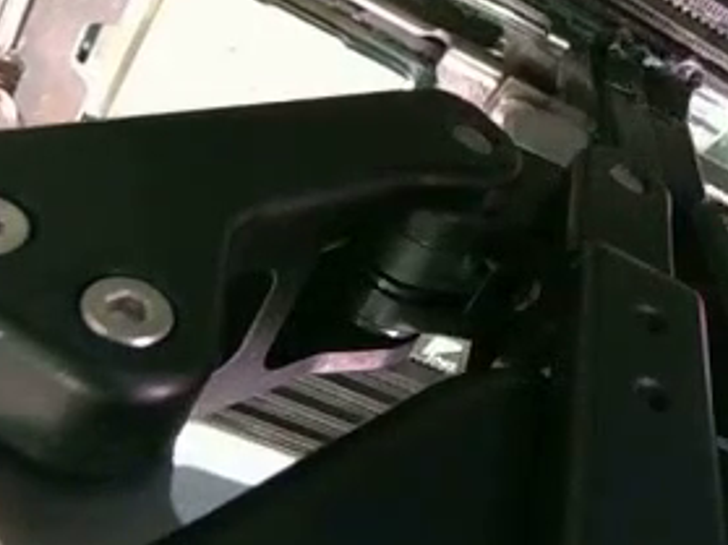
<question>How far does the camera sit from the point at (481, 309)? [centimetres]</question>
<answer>11.3 cm</answer>
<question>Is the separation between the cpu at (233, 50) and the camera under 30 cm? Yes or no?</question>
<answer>yes</answer>
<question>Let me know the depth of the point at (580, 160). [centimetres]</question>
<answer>12.4 cm</answer>
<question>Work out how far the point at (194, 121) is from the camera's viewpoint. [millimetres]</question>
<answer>98 mm</answer>
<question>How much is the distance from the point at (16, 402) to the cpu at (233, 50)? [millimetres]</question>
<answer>88 mm</answer>
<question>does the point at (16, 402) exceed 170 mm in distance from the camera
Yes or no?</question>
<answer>no</answer>
